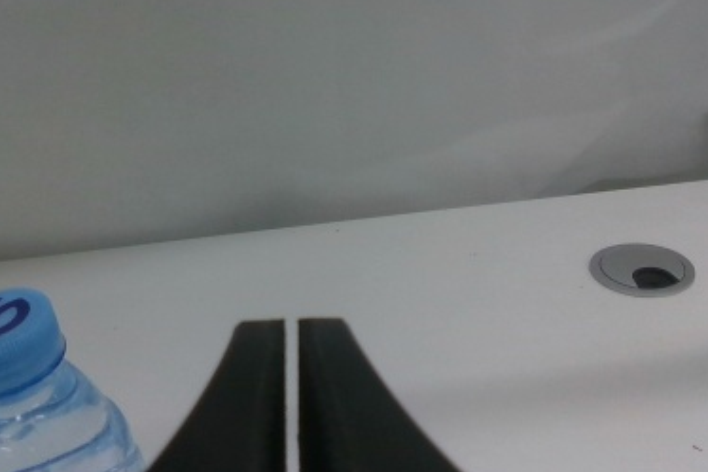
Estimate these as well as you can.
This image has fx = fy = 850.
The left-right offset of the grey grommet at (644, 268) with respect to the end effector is 21 cm right.
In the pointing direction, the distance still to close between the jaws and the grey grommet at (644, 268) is 34 cm.
